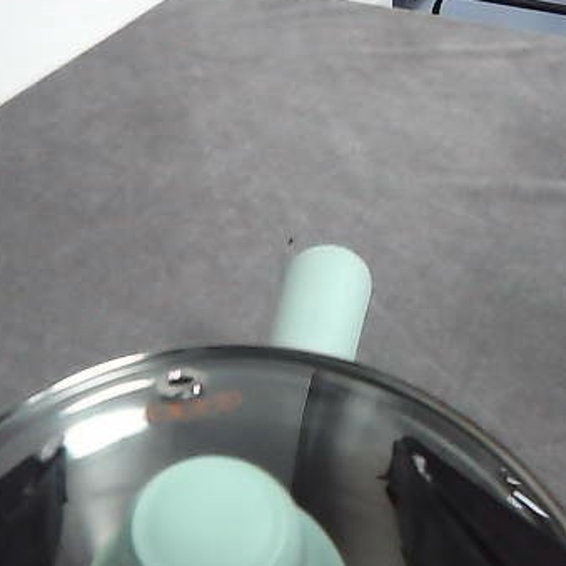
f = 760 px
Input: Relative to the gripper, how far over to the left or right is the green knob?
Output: Left 3 millimetres.
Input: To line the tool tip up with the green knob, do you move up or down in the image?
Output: Down.
